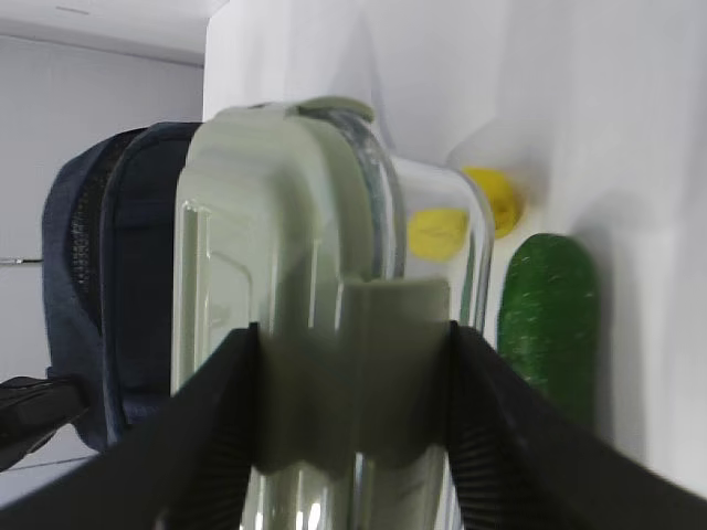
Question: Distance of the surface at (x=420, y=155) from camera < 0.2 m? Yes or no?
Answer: no

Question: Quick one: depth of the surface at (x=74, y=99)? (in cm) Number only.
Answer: 86.9

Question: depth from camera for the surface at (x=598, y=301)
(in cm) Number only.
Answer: 24.4

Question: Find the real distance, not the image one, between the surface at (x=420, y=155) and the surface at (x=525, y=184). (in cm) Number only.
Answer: 9.6

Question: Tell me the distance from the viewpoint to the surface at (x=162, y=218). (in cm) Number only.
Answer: 32.7

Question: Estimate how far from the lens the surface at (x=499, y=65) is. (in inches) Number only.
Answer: 12.0

